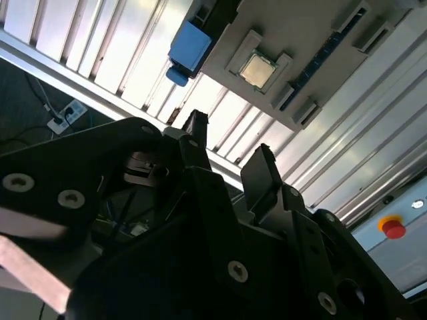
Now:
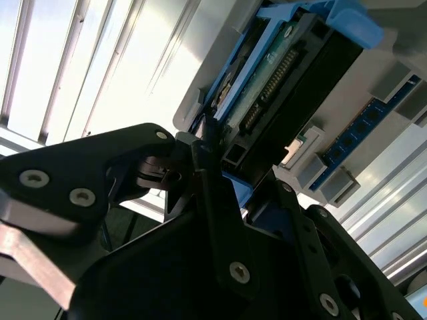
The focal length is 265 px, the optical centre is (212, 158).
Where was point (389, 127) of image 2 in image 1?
[348, 59]
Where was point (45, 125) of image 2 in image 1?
[66, 49]
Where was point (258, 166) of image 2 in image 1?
[218, 28]
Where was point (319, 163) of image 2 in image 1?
[288, 87]
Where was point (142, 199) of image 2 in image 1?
hidden
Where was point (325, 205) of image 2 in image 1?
[297, 134]
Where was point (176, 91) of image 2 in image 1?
[173, 22]
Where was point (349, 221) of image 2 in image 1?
[318, 151]
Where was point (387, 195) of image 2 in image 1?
[350, 126]
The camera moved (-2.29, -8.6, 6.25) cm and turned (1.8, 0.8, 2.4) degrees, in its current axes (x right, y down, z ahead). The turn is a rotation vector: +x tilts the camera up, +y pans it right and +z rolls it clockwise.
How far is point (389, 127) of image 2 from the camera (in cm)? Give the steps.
Match in image 1: (348, 59)
Lens distortion: small
Corrected for the turn = (348, 59) rotated by (-1.8, -0.8, -2.4) degrees = (338, 64)
Parallax in y = 64 − 127 = -63 px
Pixels from centre = 64 − 158 = -94 px
Depth = (focal length × move down − pixels from centre × move ahead) ÷ parallax = (265 × (-8.6) − (-94) × 6.25) ÷ (-63) = (-2279 − (-587.5)) ÷ (-63) = -1691.5 ÷ (-63) = 26.8 cm
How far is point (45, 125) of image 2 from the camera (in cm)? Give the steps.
Match in image 1: (66, 49)
Lens distortion: small
Corrected for the turn = (66, 49) rotated by (-1.8, -0.8, -2.4) degrees = (59, 64)
Parallax in y = 64 − 125 = -61 px
Pixels from centre = 64 − 158 = -94 px
Depth = (focal length × move down − pixels from centre × move ahead) ÷ parallax = (265 × (-8.6) − (-94) × 6.25) ÷ (-61) = (-2279 − (-587.5)) ÷ (-61) = -1691.5 ÷ (-61) = 27.7 cm
